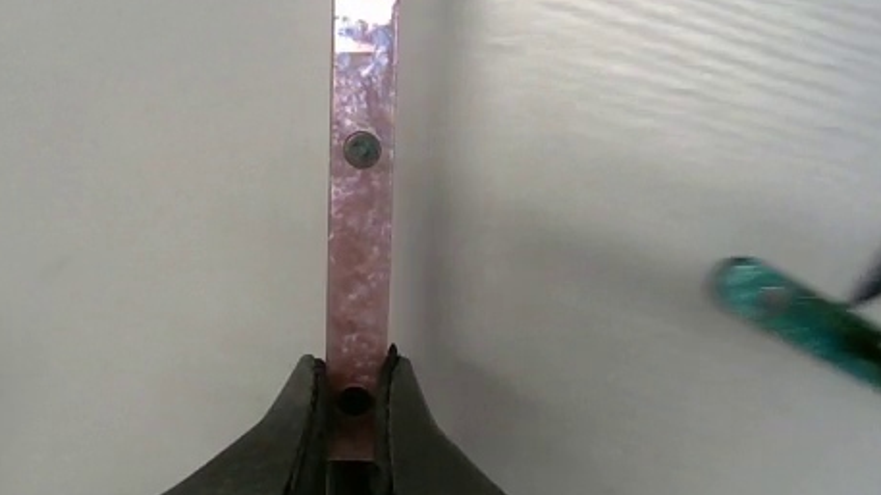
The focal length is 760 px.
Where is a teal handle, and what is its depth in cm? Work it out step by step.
Location: (752, 291)
Opposite edges: (853, 377), (879, 327)
Size in pixels = √((879 − 853)² + (377 − 327)²) = 56 px
Real size ≈ 1.2 cm
Depth = focal length × real size / size in pixels = 760 × 1.2 / 56 = 16.3 cm
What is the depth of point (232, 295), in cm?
20.9
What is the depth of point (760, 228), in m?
0.173
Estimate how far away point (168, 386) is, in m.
0.219
